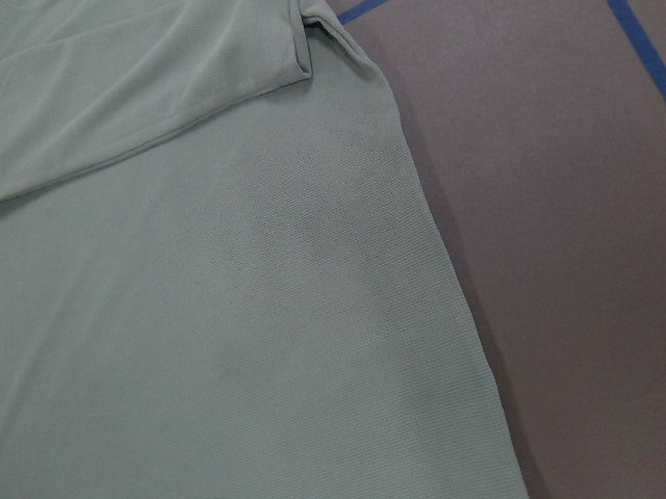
- Which has the lower depth value, the surface at <44, 40> or the surface at <188, 406>?
- the surface at <188, 406>
- From where the camera stands, is the surface at <318, 247> or the surface at <535, 347> closer?
- the surface at <535, 347>
- How far does the camera sit from the surface at <16, 99>?
- around 47.9cm
